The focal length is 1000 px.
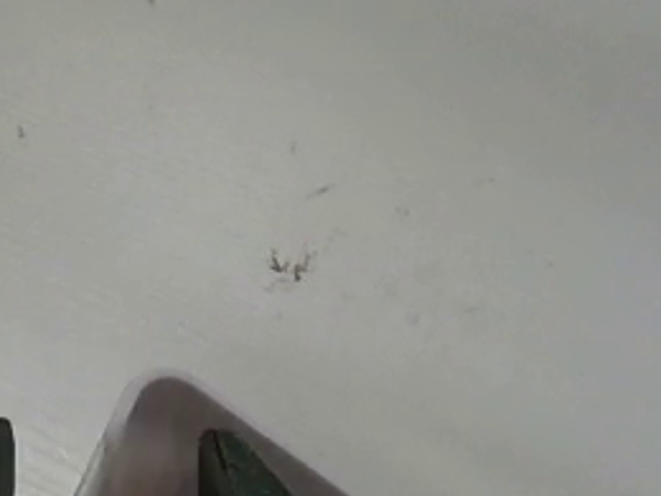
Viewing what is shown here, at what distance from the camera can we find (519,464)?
319 mm

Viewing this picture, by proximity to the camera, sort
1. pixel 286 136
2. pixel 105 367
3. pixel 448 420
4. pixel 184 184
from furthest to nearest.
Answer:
pixel 286 136 > pixel 184 184 > pixel 448 420 > pixel 105 367

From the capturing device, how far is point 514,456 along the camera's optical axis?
320mm

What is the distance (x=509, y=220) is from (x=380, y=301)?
2.59 inches

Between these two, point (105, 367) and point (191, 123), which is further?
point (191, 123)

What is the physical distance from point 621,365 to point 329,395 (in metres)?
0.105

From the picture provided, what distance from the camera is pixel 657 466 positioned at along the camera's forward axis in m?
0.334

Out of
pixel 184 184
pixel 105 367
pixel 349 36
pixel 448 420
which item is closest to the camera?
pixel 105 367

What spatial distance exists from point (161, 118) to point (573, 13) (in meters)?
0.194

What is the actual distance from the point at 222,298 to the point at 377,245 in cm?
6.1

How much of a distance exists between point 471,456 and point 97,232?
0.449 feet

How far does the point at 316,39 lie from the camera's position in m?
0.399

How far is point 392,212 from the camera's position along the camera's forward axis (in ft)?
1.182

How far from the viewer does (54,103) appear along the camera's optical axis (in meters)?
0.343

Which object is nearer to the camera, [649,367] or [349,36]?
[649,367]

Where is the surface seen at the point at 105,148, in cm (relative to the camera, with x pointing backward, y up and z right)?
(-33.9, 3.4, -7.7)

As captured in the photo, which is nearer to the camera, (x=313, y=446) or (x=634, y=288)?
(x=313, y=446)

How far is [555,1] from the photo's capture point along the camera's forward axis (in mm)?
453

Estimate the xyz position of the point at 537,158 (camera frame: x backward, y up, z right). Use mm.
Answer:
(-397, 32, 76)

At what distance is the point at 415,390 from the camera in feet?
1.058

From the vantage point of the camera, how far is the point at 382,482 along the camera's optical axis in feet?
0.986

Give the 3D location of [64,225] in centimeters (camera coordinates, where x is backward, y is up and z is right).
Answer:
(-31.6, 0.8, -8.6)

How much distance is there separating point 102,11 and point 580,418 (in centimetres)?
22.3
